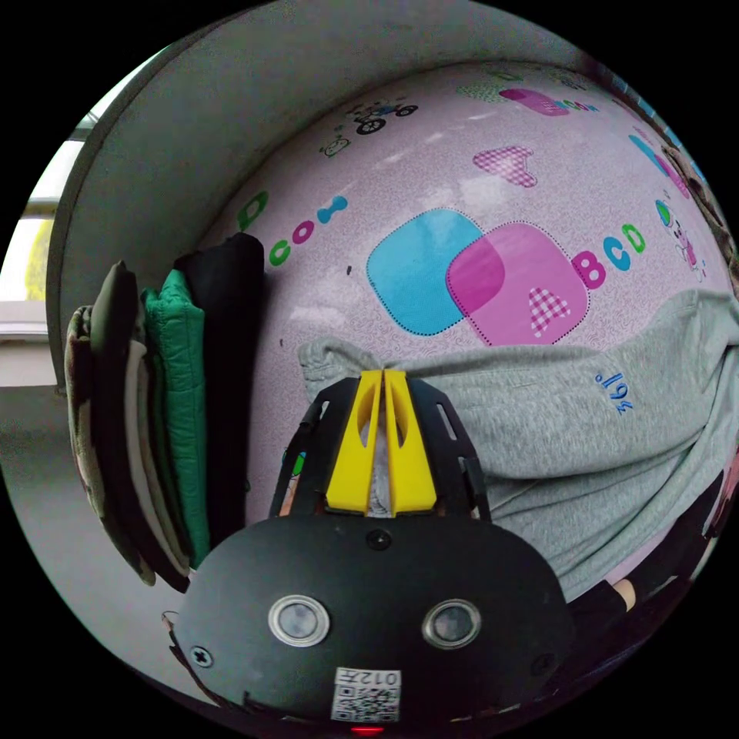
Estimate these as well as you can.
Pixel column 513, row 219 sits 6.9 inches from the camera.
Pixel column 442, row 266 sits 8.3 inches from the camera.
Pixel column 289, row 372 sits 11.4 inches from the camera.
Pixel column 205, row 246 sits 16.3 inches from the camera.
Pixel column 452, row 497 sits 2.4 inches from the camera.
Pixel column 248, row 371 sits 12.5 inches from the camera.
